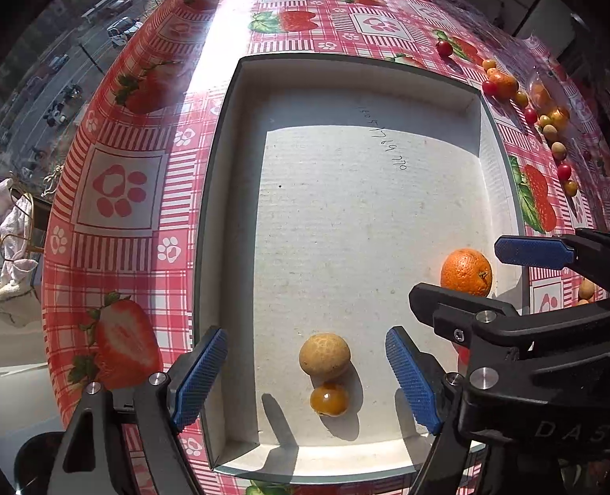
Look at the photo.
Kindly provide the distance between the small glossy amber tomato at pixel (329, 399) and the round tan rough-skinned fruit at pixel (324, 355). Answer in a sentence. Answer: In the real scene, the small glossy amber tomato at pixel (329, 399) and the round tan rough-skinned fruit at pixel (324, 355) are separated by 28 mm, point to point.
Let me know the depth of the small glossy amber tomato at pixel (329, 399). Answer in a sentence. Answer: The small glossy amber tomato at pixel (329, 399) is at a depth of 115 mm.
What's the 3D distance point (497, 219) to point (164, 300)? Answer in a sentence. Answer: Measured in 3D, the distance from point (497, 219) to point (164, 300) is 253 mm.
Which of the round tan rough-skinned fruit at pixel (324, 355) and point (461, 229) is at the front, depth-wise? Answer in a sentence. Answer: Of the round tan rough-skinned fruit at pixel (324, 355) and point (461, 229), the lower depth value goes to the round tan rough-skinned fruit at pixel (324, 355).
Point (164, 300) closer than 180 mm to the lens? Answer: yes
